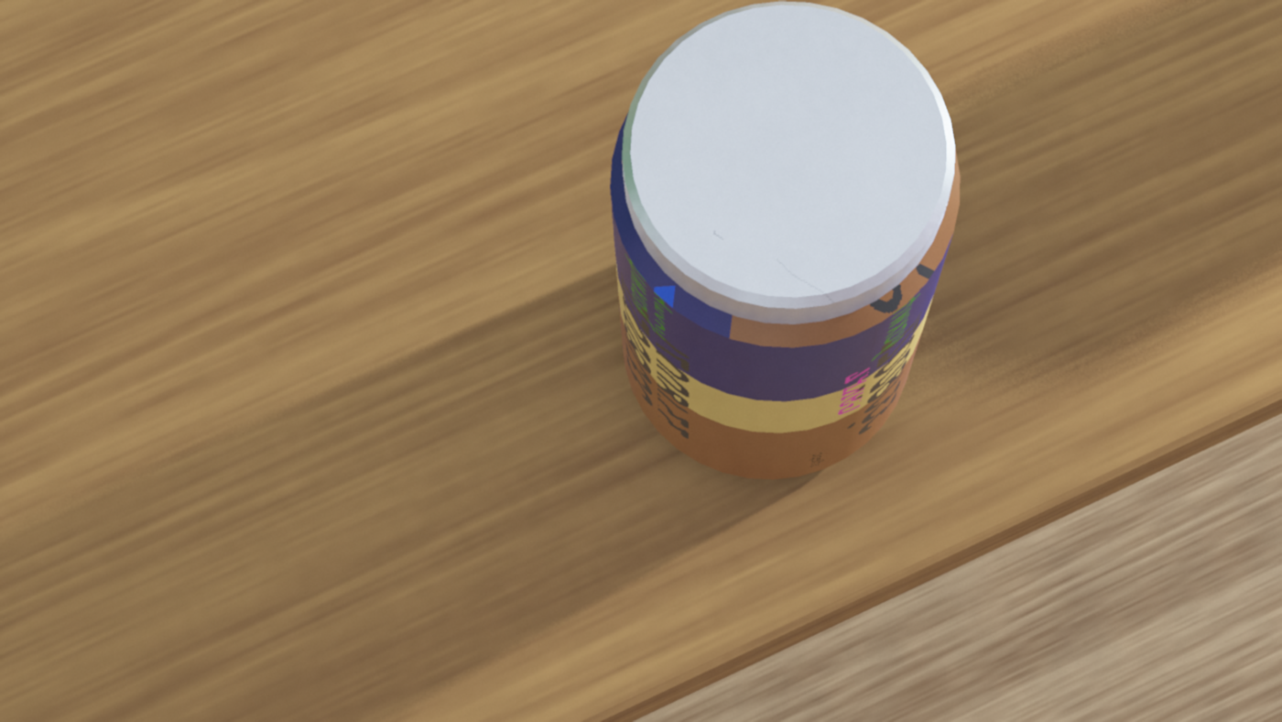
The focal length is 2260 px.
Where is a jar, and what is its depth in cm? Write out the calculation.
Position in the image: (779, 235)
Endpoints: (616, 253), (954, 226)
Size in the image = √((954 - 616)² + (253 - 226)²) = 339 px
Physical size ≈ 8.0 cm
Depth = focal length · physical size / size in the image = 2260 · 8.0 / 339 = 53.3 cm
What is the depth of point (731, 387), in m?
0.56
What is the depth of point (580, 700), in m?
0.63
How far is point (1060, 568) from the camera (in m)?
1.54
